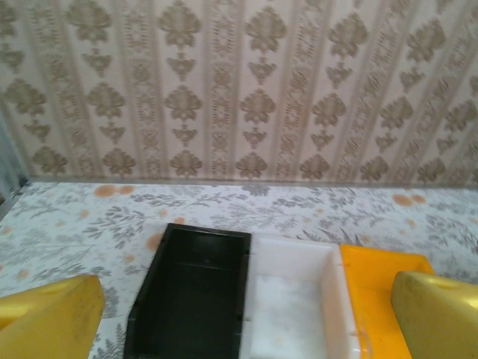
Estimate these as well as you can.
Is the white bin at 299,321 situated within 18 centimeters of the tips of the gripper's fingers, straight-line? Return JSON.
=> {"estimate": false}
With respect to the gripper's fingertips, which is farther: the orange bin at 373,299 or the black bin at 193,299? Return JSON.
=> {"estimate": "orange bin"}
